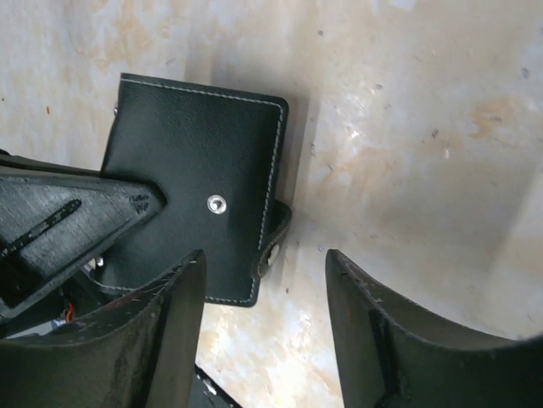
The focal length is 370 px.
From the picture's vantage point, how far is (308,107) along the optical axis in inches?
6.51

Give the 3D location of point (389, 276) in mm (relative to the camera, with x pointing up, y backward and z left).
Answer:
(-31, -154, -50)

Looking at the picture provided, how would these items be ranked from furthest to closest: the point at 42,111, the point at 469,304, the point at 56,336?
the point at 42,111 → the point at 469,304 → the point at 56,336

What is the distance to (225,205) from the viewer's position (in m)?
0.169

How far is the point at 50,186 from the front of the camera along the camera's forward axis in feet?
0.525

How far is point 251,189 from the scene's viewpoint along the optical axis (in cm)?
16.6

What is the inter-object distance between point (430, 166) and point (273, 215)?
7.3 cm

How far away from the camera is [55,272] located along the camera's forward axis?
0.167 meters

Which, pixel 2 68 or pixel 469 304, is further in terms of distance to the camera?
pixel 2 68

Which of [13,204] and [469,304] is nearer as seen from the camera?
[469,304]

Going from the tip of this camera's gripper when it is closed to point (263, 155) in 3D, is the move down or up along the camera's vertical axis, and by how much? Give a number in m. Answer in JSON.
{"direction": "up", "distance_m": 0.043}

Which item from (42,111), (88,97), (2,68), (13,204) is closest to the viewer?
(13,204)

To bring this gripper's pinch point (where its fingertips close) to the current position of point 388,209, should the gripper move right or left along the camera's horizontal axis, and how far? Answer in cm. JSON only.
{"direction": "right", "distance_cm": 5.0}

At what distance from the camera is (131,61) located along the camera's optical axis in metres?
0.248

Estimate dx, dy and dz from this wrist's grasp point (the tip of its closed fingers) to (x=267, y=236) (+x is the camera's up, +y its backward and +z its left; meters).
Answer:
(0.006, -0.024, 0.000)

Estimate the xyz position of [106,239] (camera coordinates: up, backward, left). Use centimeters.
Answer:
(-1.6, -16.7, 7.5)

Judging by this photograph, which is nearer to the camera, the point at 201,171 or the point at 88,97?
the point at 201,171

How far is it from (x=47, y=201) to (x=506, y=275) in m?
0.186

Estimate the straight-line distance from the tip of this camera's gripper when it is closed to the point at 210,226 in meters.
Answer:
0.036

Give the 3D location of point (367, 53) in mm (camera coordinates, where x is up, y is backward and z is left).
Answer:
(59, -143, -38)

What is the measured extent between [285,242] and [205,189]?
5.0 cm

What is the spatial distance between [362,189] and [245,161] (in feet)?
0.171

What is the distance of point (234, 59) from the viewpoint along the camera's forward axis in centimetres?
18.8

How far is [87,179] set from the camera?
6.42 inches

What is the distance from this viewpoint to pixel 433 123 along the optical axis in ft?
0.433

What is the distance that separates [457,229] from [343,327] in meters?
0.056

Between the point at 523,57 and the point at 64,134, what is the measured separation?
355mm
